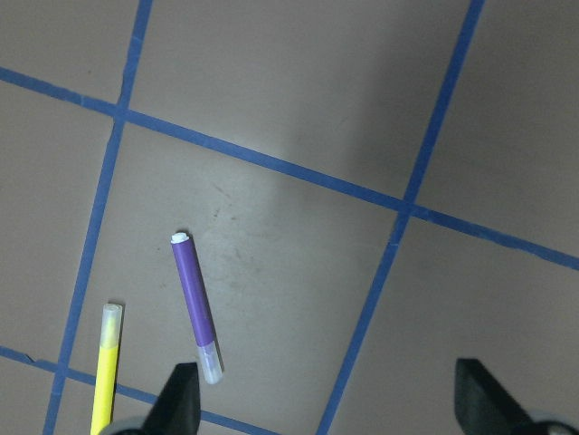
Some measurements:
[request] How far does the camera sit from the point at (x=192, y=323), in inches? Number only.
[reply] 14.1
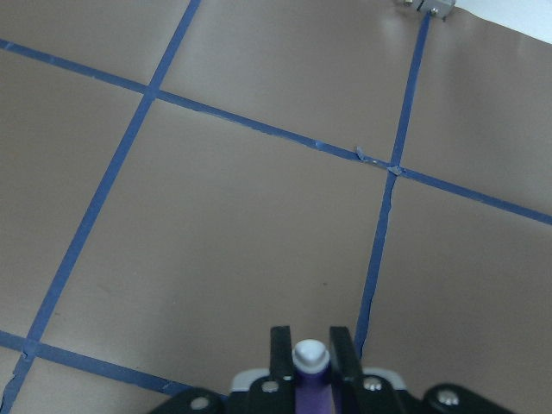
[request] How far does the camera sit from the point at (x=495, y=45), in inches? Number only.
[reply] 18.5
